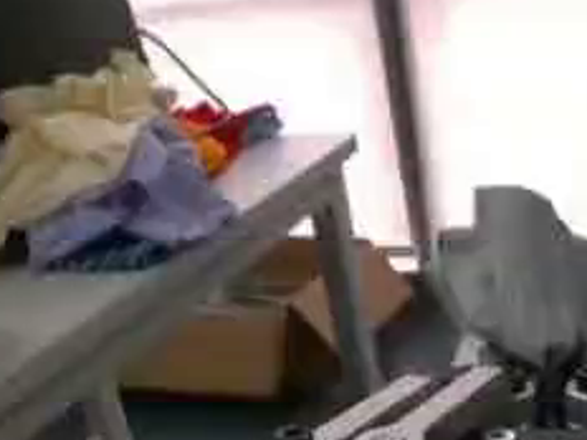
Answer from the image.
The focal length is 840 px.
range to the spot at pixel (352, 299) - 114.9 cm
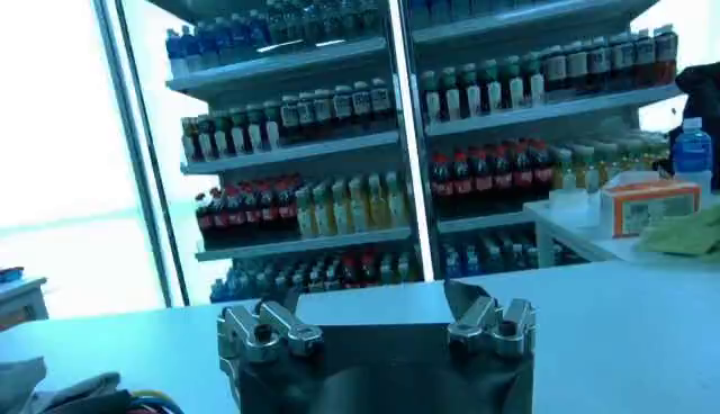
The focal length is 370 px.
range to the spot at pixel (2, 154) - 233.2 cm
